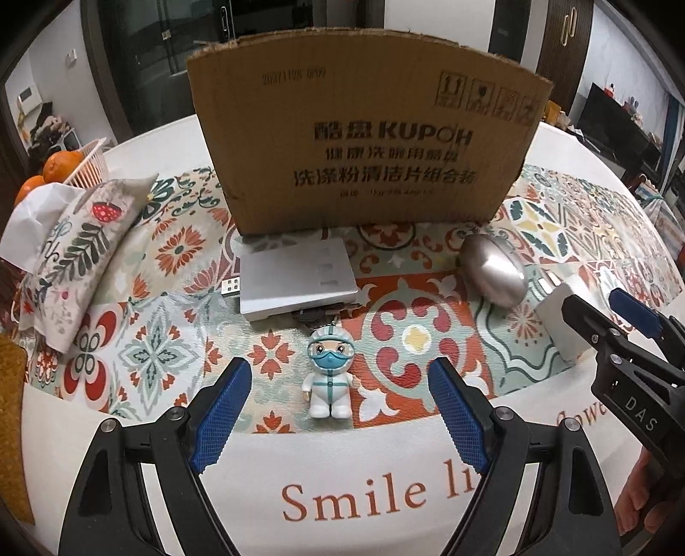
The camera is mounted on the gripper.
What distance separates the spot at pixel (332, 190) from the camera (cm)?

17.2 cm

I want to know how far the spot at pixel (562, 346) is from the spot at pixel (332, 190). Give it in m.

0.209 m

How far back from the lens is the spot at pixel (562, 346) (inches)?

5.7 in

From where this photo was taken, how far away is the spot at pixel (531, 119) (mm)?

115 mm

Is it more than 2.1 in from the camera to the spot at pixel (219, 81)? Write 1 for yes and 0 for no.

1

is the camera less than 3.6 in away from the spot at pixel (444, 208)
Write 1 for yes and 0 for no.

0

